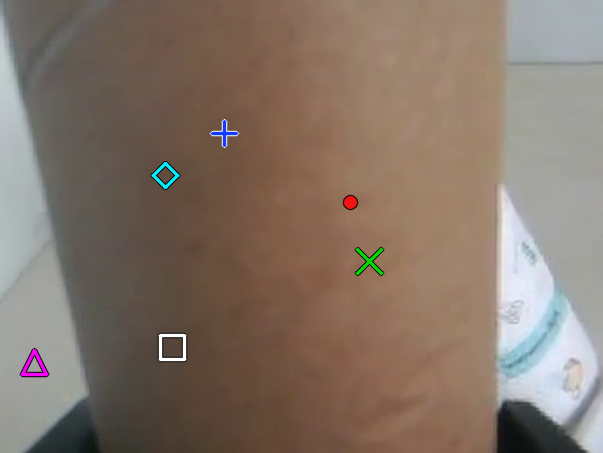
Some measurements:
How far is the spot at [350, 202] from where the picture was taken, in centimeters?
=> 7.7 centimetres
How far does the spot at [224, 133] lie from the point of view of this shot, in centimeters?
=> 7.3 centimetres
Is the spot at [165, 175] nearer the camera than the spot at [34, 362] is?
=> yes
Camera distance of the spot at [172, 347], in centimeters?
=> 8.3 centimetres
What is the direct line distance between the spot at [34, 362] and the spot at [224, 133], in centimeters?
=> 77.0 centimetres
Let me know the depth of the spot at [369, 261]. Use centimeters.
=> 8.0 centimetres
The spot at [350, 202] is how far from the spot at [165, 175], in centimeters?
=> 1.7 centimetres
